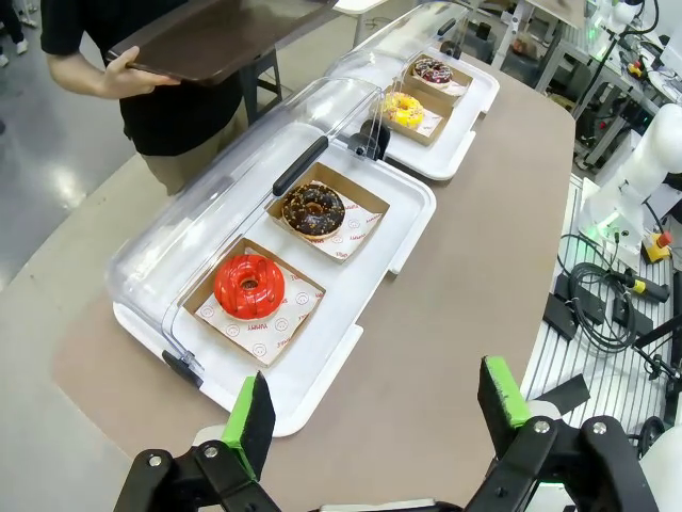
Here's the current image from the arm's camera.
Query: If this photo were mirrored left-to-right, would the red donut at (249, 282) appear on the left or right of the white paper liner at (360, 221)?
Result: Right.
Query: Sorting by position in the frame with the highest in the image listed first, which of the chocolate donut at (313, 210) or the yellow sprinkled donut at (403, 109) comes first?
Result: The yellow sprinkled donut.
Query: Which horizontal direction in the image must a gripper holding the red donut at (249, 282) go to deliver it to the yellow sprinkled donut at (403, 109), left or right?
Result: Right.
